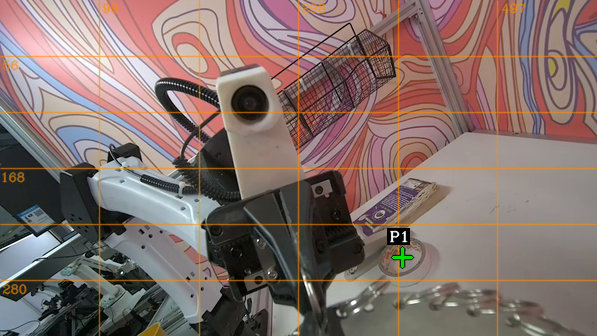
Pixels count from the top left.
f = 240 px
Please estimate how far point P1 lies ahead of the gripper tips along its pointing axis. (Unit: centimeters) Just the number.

29.4

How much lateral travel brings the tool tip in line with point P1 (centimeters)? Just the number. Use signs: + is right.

+17.0

